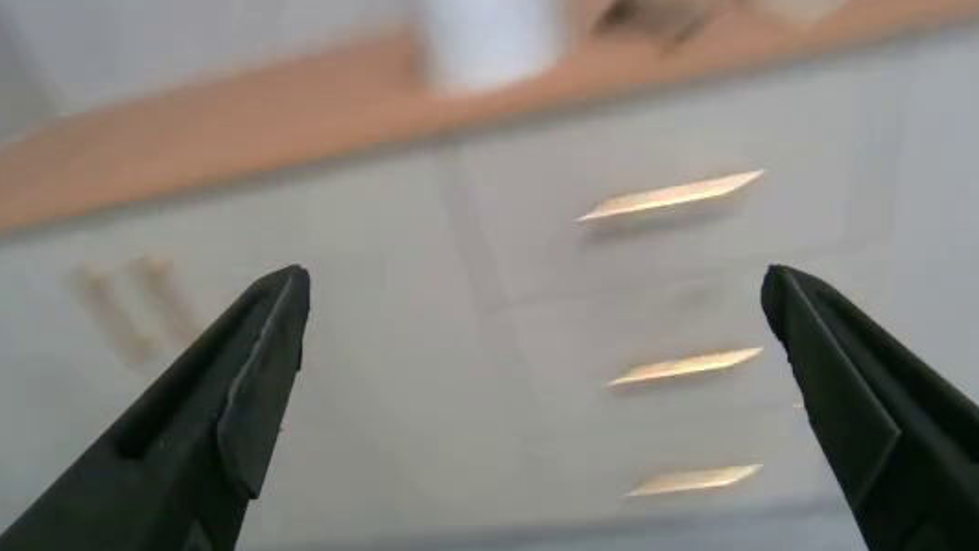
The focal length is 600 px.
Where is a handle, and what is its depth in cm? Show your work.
Position in the image: (131, 341)
Endpoints: (78, 269), (145, 360)
Apparent span = √((145 − 78)² + (360 − 269)²) = 113 px
Actual span ≈ 13.8 cm
Distance from the camera = focal length × actual span ÷ apparent span = 600 × 13.8 ÷ 113 = 73.3 cm
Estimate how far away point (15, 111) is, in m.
1.03
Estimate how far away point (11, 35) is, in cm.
104.9
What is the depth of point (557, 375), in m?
0.75
